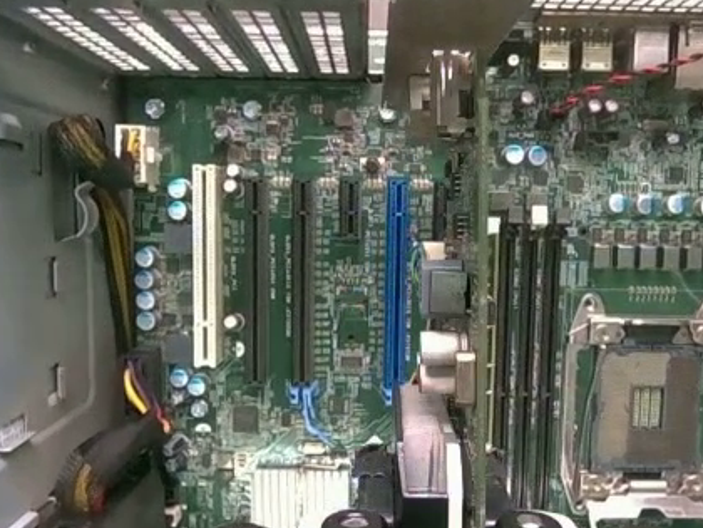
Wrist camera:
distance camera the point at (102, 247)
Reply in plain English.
The camera's distance to the point at (102, 247) comes out to 0.282 m.
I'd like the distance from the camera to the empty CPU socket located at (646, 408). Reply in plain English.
In camera coordinates, the empty CPU socket located at (646, 408) has a depth of 0.293 m.
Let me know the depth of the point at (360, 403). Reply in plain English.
Measured from the camera, the point at (360, 403) is 0.297 m away.
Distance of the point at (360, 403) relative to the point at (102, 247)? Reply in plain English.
The segment joining the point at (102, 247) and the point at (360, 403) has a length of 0.130 m.
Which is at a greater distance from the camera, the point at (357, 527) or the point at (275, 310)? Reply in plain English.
Checking the point at (357, 527) against the point at (275, 310), the farther from the camera turns out to be the point at (275, 310).
